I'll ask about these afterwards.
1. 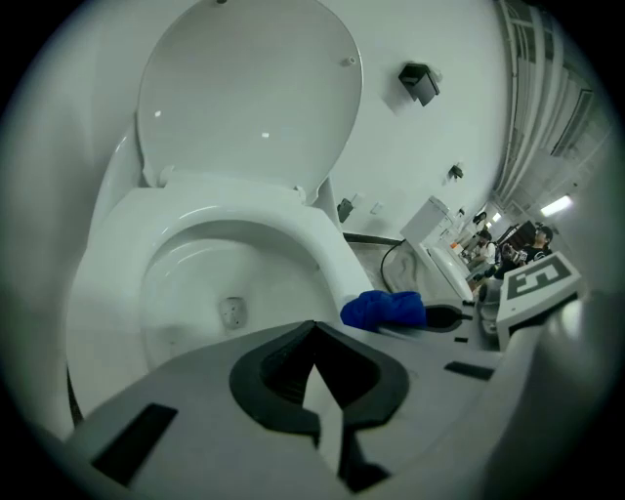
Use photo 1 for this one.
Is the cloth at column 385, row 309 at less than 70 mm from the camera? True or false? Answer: false
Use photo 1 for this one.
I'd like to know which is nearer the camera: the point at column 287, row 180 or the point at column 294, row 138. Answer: It looks like the point at column 294, row 138 is nearer.
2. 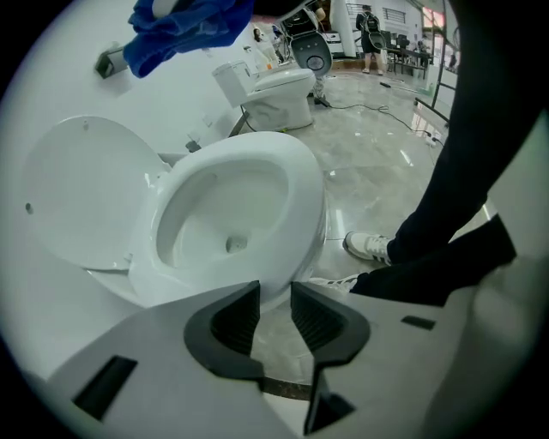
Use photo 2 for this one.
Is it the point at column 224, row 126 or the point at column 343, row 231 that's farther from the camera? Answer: I'd go with the point at column 224, row 126.
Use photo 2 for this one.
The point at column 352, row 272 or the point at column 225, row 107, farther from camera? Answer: The point at column 225, row 107.
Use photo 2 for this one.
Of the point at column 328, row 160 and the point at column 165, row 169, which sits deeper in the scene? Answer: The point at column 328, row 160 is deeper.
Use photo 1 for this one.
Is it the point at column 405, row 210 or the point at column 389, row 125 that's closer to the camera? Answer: The point at column 389, row 125 is closer.
